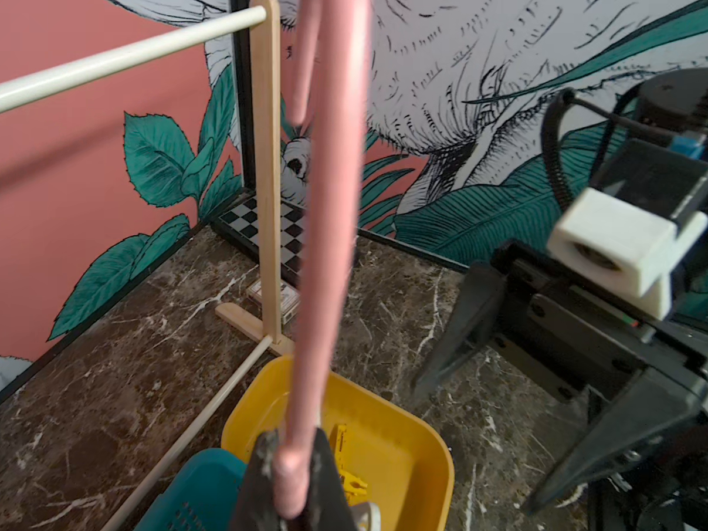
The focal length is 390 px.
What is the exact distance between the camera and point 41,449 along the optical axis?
0.469 m

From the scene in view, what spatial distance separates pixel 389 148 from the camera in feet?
2.595

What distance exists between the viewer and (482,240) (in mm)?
821

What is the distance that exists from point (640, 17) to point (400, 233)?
1.604 feet

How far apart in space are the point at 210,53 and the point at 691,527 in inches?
36.88

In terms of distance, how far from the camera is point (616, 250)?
16.3 cm

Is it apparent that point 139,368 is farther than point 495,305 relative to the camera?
Yes

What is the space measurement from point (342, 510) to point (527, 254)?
20.7cm

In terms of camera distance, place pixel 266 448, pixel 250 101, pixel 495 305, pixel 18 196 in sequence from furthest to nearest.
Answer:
pixel 250 101 → pixel 18 196 → pixel 495 305 → pixel 266 448

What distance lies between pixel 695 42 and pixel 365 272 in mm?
525

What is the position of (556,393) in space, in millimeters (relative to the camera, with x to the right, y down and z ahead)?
(112, 67, 261)

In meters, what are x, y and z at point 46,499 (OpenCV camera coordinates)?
(-0.366, 0.261, 0.436)

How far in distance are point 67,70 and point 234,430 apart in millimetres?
407

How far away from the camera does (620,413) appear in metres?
0.199

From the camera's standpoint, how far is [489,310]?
0.787ft

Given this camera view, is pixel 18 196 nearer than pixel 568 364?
No

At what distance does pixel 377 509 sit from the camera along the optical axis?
0.468m

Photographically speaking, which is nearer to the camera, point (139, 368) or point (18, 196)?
point (18, 196)

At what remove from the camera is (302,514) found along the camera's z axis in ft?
0.246

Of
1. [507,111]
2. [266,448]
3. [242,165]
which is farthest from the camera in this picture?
[242,165]

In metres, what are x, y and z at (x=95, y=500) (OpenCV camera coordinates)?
(-0.308, 0.261, 0.447)

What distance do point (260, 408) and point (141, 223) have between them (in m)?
0.409

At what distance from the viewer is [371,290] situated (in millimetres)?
731
